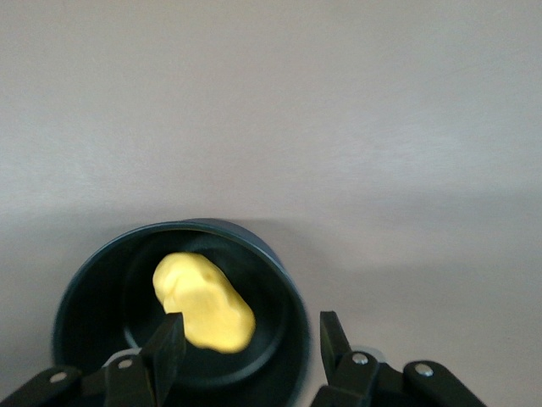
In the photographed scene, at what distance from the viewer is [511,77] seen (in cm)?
29.2

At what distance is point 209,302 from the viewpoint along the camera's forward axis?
0.814 ft

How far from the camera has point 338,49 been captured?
28.8 centimetres

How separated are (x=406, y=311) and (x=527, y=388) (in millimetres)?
138

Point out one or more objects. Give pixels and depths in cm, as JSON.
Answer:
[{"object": "potato", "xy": [203, 303], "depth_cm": 24.8}]

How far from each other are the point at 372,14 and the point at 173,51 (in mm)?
178

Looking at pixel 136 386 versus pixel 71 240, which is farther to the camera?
pixel 71 240

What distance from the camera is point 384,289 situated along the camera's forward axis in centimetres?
29.9

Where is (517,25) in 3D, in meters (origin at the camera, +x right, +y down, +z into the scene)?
(0.218, -0.159, 0.290)

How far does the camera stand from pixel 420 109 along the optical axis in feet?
0.96

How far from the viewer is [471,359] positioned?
304 mm

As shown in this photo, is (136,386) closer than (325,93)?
Yes

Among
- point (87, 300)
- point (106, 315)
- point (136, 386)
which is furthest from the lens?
point (106, 315)

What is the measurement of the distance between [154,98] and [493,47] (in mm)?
305

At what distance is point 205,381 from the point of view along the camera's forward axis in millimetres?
297

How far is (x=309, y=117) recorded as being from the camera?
0.29 m

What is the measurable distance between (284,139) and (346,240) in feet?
0.35

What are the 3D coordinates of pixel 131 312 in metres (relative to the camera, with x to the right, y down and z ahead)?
(-0.126, 0.096, 0.290)
